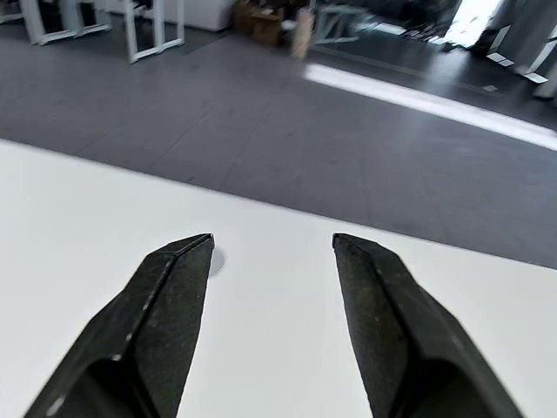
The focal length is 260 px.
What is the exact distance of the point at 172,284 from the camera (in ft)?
0.23

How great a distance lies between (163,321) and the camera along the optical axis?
6.4cm

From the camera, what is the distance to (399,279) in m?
0.07

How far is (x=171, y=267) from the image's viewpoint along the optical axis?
0.07 m

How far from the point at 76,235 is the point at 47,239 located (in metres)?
0.03

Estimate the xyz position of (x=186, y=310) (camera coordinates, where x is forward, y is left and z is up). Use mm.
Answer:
(78, 26, -25)

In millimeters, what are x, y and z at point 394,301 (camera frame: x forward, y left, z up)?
(60, -27, -17)

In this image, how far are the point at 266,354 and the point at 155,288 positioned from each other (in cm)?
23.7

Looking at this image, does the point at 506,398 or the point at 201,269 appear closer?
the point at 506,398

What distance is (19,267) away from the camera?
11.77 inches

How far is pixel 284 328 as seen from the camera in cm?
29.1

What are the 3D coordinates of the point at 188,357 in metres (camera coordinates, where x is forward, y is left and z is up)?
(0.079, 0.026, -0.039)

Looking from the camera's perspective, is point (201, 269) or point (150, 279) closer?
point (150, 279)

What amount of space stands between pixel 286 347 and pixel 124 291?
24.6 centimetres

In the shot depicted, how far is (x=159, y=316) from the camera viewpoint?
62 mm

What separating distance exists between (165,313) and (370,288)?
53mm

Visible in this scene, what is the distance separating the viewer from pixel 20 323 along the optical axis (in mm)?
256

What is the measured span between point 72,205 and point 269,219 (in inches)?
11.11

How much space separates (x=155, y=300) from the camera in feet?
0.20

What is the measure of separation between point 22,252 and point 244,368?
11.71 inches
